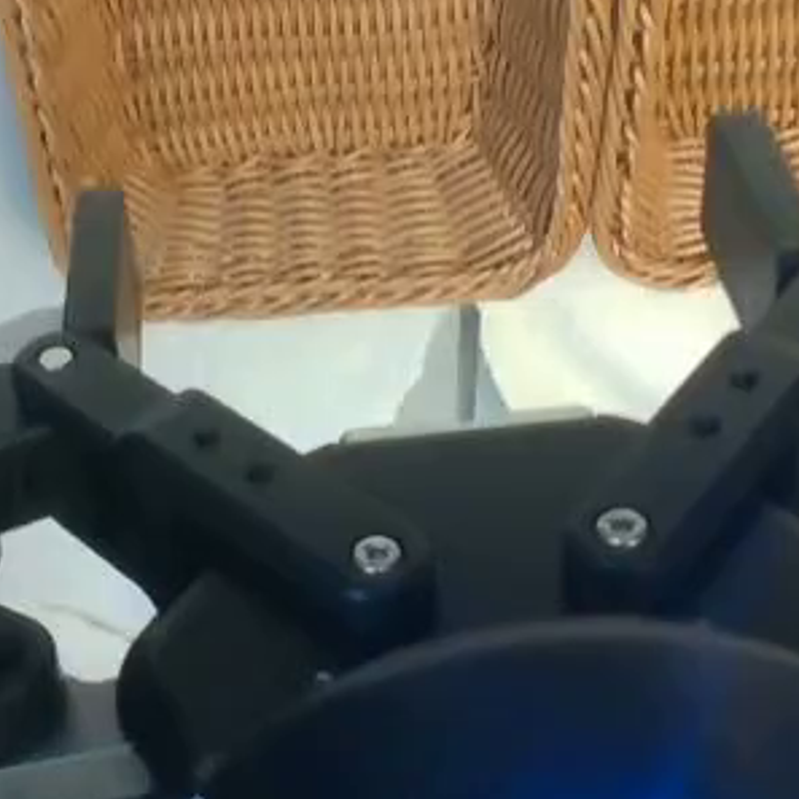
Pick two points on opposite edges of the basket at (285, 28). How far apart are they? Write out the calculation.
Actual size ≈ 19.7 cm
Endpoints: (1, 28), (612, 28)
Size in pixels = 612 − 1 = 611 px
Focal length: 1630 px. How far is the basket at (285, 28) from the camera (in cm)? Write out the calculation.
Distance from the camera = focal length × actual size / size in pixels = 1630 × 19.7 / 611 = 52.6 cm
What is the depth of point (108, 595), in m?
0.847
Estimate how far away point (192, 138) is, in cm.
62.6
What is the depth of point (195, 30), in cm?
59.2
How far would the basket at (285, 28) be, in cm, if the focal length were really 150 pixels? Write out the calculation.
Distance from the camera = focal length × actual size / size in pixels = 150 × 19.7 / 611 = 4.8 cm
